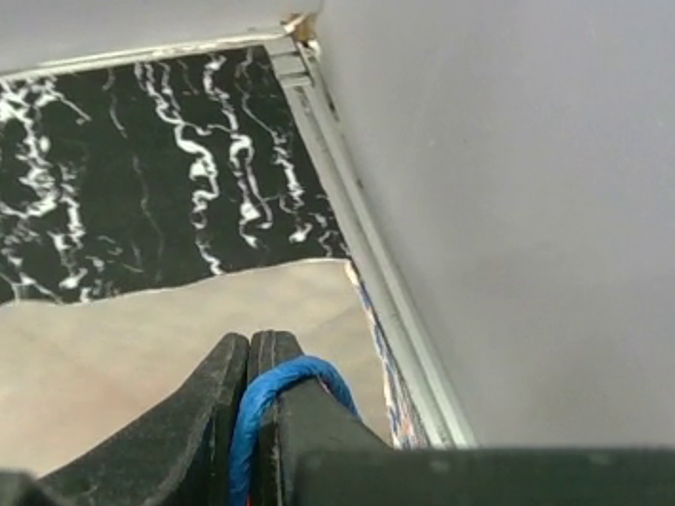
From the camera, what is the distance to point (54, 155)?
637 millimetres

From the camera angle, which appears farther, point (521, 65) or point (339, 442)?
point (521, 65)

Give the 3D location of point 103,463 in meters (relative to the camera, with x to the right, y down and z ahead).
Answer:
(-0.026, 0.023, 0.080)

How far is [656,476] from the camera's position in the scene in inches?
1.37

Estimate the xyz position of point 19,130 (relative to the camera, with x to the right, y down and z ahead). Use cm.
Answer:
(-28.2, -10.9, 64.6)

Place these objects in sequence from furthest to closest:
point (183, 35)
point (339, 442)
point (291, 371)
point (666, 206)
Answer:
point (183, 35)
point (666, 206)
point (291, 371)
point (339, 442)

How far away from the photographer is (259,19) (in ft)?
2.52

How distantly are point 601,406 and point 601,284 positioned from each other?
7.1 cm

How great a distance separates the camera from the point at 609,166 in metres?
0.38

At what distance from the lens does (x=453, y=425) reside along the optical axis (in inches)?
22.33

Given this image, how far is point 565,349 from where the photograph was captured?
44.1cm

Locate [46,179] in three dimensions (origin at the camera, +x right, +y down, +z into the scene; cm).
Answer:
(-24.8, -6.2, 62.2)

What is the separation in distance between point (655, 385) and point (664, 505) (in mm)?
373

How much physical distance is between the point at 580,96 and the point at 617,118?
0.03 meters

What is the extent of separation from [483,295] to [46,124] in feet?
1.34

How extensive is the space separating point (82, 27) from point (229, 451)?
679mm

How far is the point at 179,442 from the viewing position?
8.7 centimetres

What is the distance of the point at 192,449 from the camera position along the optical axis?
3.31 inches

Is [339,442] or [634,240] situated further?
[634,240]

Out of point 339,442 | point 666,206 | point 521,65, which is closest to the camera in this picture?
point 339,442

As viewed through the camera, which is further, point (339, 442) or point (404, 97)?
point (404, 97)

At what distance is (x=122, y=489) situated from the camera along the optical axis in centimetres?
7.1

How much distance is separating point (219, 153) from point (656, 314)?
41.5cm
